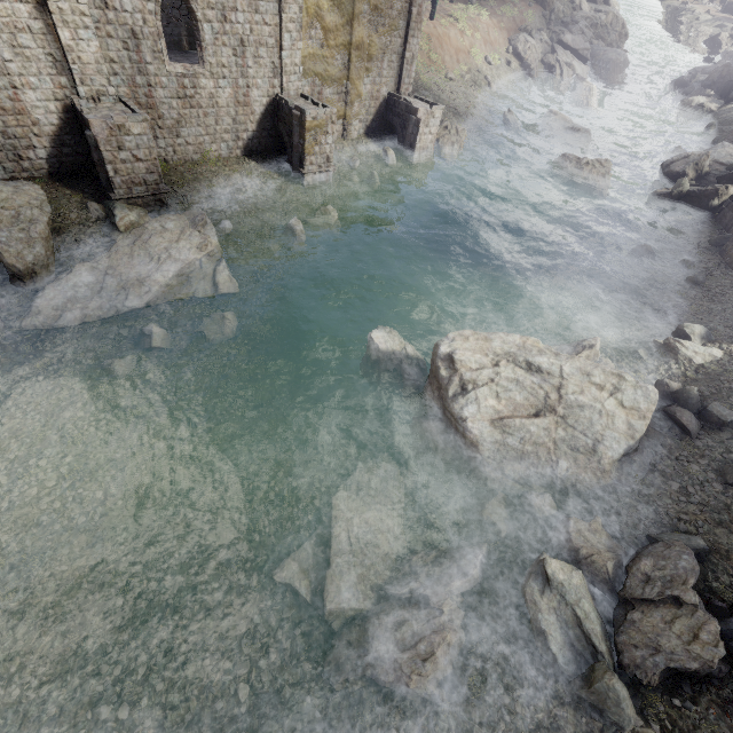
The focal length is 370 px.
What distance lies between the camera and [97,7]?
14.4 meters

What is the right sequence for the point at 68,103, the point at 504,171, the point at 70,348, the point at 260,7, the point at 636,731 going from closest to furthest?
the point at 636,731
the point at 70,348
the point at 68,103
the point at 260,7
the point at 504,171

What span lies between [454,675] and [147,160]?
21.1 meters

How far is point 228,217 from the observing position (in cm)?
1853

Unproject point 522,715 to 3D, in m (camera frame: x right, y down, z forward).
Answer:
(3.16, 7.04, 7.40)

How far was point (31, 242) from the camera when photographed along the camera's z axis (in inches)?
516

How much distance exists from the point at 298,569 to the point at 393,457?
4.34 metres

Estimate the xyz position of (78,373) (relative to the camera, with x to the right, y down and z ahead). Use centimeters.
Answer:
(-968, 25, 1231)

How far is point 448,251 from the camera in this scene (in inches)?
832

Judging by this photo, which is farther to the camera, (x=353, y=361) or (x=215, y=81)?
(x=215, y=81)

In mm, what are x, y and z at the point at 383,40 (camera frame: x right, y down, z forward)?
(1051, -20615, 23188)

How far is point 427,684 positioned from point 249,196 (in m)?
21.4

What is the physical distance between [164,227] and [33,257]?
4.79 m

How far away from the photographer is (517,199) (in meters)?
25.7

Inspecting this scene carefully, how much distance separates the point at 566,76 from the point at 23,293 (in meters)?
63.5

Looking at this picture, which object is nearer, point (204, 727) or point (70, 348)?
point (204, 727)

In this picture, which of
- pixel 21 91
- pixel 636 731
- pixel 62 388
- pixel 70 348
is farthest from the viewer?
pixel 21 91

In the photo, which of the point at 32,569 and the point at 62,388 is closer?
the point at 32,569

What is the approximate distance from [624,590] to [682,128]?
53894mm

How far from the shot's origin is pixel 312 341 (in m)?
14.9

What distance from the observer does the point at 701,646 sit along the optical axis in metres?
7.19

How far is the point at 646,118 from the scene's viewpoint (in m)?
46.8

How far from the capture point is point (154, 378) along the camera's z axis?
12797mm
